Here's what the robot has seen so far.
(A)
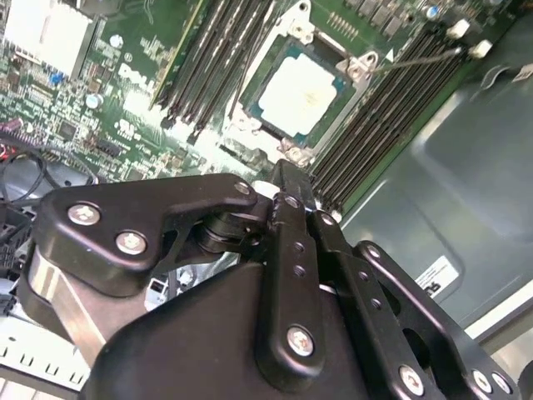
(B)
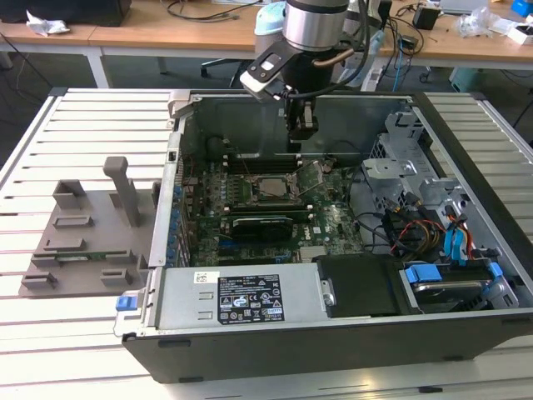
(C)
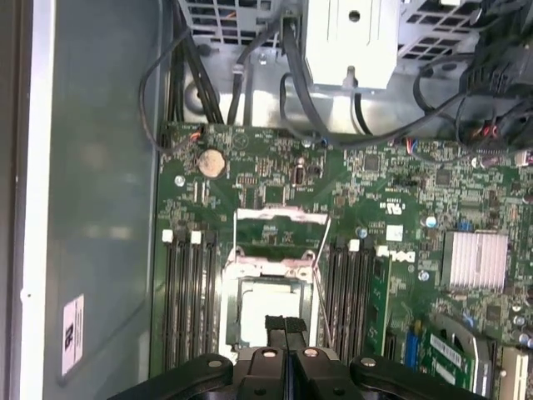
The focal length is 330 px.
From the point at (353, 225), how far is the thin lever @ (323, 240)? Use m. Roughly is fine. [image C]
0.03 m

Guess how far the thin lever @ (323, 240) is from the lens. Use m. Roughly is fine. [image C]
0.26 m

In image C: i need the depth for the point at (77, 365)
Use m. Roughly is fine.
0.15 m

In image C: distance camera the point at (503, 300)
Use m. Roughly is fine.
0.27 m

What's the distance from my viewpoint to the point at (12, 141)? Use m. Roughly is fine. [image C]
0.10 m

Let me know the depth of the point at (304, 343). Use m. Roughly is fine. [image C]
0.13 m

